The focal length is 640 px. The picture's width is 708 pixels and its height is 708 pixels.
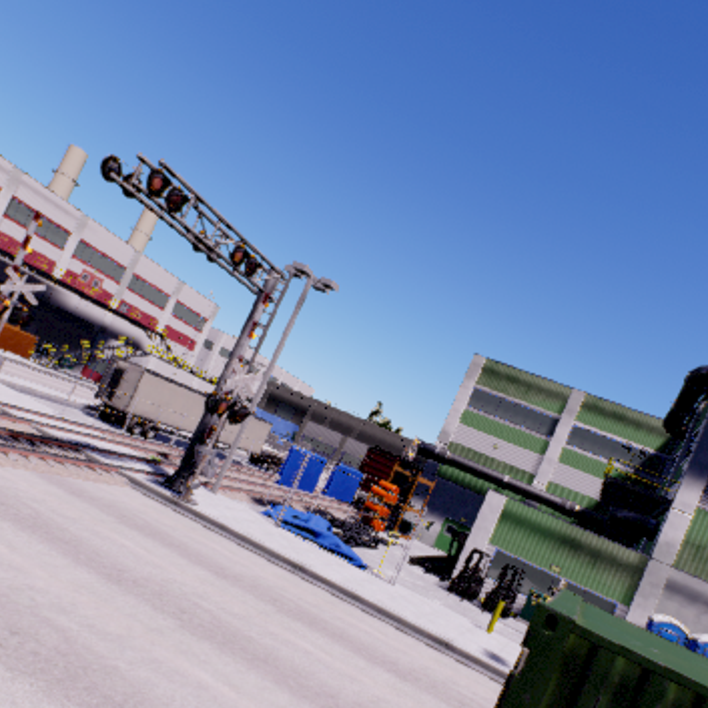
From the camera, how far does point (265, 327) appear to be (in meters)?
24.5

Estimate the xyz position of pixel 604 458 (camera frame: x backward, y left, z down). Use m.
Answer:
(-44.48, -18.12, 7.73)

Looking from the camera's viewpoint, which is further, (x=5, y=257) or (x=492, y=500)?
(x=5, y=257)

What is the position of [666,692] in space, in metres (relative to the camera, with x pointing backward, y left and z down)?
(-2.72, -1.46, 1.59)

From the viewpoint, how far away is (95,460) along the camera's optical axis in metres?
22.9

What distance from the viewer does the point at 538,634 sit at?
295 centimetres

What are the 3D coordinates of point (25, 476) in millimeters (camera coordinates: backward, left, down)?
(-17142, 8567, 3351)

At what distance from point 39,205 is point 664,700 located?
69.3 metres

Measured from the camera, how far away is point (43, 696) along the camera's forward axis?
7.10m

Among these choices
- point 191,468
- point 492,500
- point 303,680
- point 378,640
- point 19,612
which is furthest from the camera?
point 492,500

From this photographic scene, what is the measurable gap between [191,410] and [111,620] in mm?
33777

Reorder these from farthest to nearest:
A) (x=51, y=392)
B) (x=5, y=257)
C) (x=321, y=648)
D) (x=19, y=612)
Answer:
(x=5, y=257), (x=51, y=392), (x=321, y=648), (x=19, y=612)

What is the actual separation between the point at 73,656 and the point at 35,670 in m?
0.75

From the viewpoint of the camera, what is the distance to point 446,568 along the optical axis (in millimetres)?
32771

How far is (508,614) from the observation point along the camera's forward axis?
2749 cm

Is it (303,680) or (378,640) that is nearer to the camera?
(303,680)

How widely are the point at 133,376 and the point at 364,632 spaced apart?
2744cm

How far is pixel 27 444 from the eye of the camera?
2081cm

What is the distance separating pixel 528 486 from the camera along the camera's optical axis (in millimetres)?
44456

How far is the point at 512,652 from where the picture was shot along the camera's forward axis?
19.1m

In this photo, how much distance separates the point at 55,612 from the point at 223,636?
3.02 m

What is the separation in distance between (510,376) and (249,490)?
995 inches

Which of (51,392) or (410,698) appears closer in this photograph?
(410,698)
